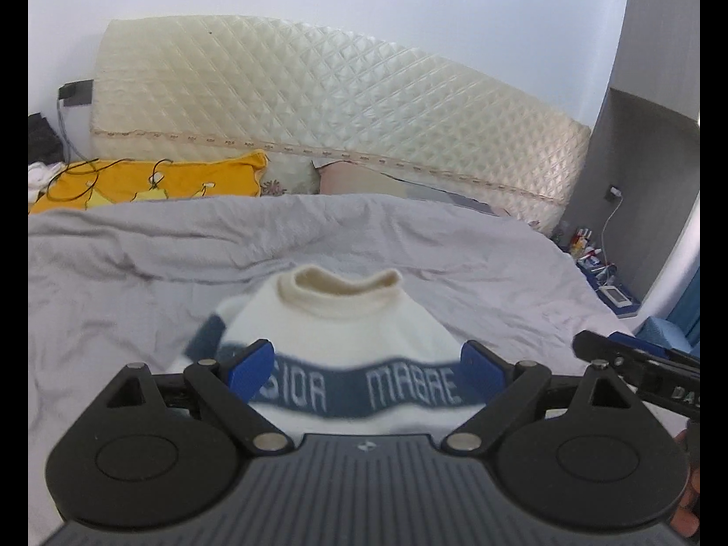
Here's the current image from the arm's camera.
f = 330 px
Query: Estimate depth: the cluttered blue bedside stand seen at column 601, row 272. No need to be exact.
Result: approx. 119cm
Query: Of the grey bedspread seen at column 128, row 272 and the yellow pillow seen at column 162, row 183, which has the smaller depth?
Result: the grey bedspread
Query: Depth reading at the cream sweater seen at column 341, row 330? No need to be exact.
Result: approx. 52cm
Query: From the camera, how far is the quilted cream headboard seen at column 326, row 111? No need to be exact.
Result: approx. 83cm
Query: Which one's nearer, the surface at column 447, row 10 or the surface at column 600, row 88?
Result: the surface at column 447, row 10
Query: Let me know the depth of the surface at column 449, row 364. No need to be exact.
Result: approx. 50cm
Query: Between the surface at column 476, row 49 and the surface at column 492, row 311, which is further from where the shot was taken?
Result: the surface at column 476, row 49
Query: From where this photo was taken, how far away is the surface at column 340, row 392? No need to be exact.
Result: approx. 42cm
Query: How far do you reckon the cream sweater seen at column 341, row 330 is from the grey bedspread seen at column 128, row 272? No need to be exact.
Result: approx. 40cm
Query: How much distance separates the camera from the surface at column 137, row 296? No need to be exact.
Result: approx. 46cm
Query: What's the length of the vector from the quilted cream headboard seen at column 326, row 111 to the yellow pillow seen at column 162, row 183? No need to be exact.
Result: approx. 48cm
